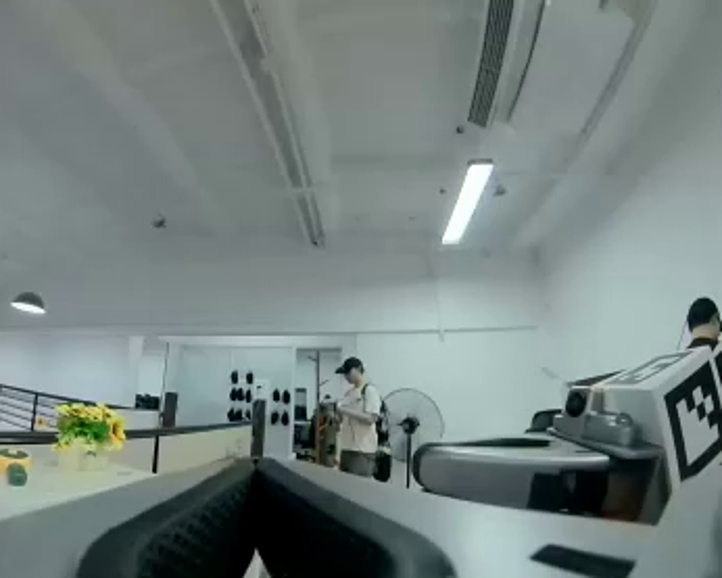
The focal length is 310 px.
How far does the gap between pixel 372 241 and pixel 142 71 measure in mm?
3266

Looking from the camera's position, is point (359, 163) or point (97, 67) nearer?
point (97, 67)

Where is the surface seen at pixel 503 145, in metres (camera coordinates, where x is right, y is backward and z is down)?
(1.312, -2.766, -1.243)

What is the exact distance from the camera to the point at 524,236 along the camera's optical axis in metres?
4.167

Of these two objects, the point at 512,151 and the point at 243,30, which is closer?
the point at 243,30

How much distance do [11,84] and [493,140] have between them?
4190 millimetres

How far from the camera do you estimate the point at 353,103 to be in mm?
2427

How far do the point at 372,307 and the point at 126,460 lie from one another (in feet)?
10.563

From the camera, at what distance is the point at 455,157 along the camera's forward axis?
3073 millimetres

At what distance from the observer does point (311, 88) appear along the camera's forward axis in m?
2.195

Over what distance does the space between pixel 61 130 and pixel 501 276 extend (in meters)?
5.300

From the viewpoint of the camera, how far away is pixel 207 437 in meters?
2.017

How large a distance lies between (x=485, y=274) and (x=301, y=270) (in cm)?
239.4

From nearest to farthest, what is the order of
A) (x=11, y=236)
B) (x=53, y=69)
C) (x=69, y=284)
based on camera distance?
1. (x=53, y=69)
2. (x=11, y=236)
3. (x=69, y=284)

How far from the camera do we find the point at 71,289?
3594 mm

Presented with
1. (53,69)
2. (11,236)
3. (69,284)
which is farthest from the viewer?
(69,284)

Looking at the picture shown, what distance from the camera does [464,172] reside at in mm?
2420

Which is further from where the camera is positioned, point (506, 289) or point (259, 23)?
point (506, 289)

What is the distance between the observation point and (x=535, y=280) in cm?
429.0

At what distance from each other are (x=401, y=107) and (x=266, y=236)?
251.0 cm

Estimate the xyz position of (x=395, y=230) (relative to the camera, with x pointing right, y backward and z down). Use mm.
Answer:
(461, -4263, -759)

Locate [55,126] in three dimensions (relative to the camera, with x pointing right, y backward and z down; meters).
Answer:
(-2.672, -1.835, -1.642)

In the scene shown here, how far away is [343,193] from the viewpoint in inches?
137.84
